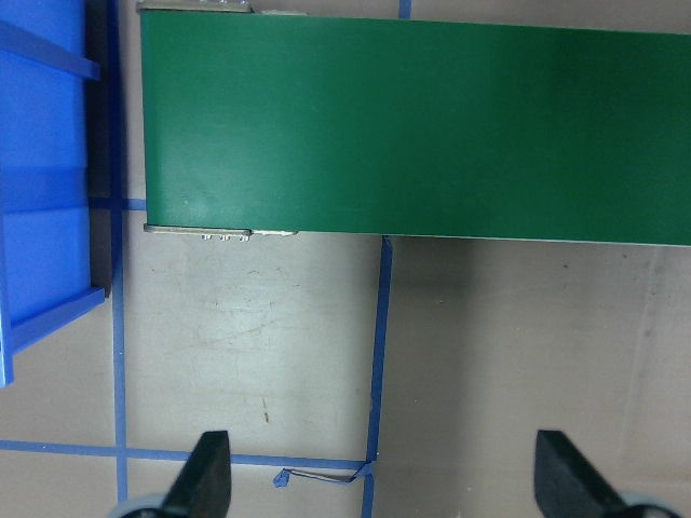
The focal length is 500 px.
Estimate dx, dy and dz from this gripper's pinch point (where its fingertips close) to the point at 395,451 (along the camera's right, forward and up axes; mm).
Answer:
(33, 319, -125)

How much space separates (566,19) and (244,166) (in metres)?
0.29

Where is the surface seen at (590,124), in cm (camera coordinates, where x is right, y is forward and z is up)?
(17.4, 36.1, 9.9)

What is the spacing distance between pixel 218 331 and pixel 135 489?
0.18 meters

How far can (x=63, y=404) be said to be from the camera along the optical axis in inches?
18.52

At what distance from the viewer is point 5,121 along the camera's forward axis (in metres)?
0.31

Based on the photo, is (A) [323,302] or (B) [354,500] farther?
(B) [354,500]

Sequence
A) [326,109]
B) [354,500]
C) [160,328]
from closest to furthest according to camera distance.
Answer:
[326,109]
[160,328]
[354,500]

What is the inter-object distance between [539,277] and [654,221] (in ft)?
0.35

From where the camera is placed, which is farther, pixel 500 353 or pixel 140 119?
pixel 500 353

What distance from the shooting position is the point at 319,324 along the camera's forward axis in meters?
0.46

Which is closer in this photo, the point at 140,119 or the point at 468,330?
the point at 140,119

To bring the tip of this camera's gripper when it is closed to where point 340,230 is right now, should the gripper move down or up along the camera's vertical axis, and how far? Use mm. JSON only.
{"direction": "up", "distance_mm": 80}

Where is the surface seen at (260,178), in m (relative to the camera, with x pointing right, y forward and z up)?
(-0.064, 0.365, 0.060)

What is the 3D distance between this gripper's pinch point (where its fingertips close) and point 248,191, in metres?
0.25

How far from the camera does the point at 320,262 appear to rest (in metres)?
0.45

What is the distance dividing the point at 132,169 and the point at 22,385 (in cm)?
23.2

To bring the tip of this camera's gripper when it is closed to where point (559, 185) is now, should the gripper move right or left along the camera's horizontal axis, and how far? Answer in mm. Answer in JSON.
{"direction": "right", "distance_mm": 142}

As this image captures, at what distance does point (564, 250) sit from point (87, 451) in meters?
0.48

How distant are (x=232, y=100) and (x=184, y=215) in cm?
9.0

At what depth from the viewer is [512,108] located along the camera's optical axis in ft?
1.18

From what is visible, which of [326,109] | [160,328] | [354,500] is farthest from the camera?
[354,500]

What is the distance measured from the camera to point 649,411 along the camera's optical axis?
0.47 meters

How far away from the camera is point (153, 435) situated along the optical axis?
1.563 feet

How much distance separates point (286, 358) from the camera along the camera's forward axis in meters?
0.46

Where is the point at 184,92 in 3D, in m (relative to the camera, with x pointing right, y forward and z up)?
(-0.116, 0.354, 0.120)

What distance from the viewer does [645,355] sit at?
1.519 ft
